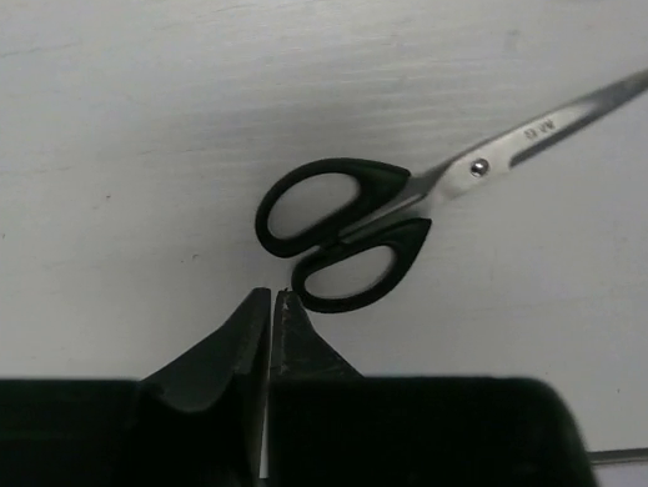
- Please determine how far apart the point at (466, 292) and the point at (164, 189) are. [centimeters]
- Approx. 13.4 centimeters.
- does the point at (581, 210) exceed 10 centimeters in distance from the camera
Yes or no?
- Yes.
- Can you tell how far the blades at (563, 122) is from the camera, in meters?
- Approx. 0.185 meters.
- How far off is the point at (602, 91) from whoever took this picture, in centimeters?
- Approx. 18.1 centimeters.
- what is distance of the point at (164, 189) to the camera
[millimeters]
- Approx. 190 millimeters.
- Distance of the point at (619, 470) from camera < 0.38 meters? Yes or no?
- Yes.
